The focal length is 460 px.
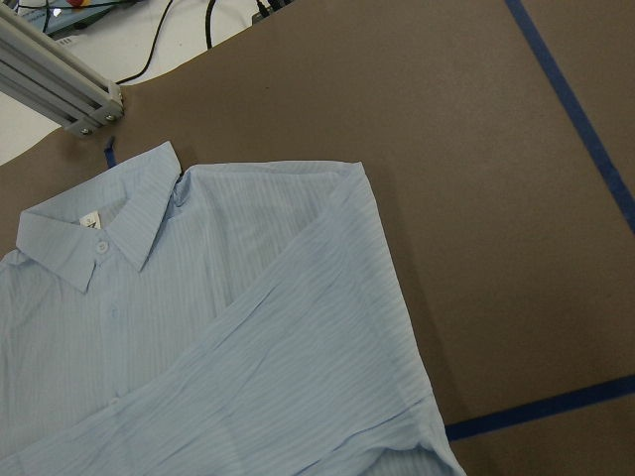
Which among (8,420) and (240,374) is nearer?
(240,374)

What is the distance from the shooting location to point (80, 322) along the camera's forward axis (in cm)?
43.5

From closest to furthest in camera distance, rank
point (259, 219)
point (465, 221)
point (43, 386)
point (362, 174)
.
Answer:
point (465, 221) → point (362, 174) → point (259, 219) → point (43, 386)

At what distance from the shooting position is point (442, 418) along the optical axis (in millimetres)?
301

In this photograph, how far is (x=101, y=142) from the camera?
0.489m

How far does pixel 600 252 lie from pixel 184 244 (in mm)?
328

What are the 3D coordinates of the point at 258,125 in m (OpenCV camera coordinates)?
(-0.056, -0.103, 0.424)

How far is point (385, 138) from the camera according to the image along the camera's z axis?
374mm

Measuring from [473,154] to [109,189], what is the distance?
35.1 cm

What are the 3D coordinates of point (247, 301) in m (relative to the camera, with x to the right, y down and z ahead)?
(-0.058, 0.053, 0.375)

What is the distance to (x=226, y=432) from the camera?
34.8cm

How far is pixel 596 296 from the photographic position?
289mm

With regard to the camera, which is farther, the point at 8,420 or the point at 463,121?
the point at 8,420

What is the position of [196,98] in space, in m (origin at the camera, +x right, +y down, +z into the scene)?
(-0.122, -0.138, 0.460)

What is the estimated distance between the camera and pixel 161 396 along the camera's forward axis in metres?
0.379

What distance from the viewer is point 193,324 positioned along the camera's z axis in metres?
0.389

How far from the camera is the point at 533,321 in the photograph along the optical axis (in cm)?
29.8

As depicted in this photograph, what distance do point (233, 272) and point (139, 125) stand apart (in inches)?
8.07

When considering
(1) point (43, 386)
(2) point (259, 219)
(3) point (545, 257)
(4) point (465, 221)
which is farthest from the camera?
(1) point (43, 386)

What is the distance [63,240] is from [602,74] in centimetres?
50.1

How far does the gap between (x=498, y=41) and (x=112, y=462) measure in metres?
0.462

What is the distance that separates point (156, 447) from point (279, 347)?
130 mm

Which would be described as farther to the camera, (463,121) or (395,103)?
(395,103)
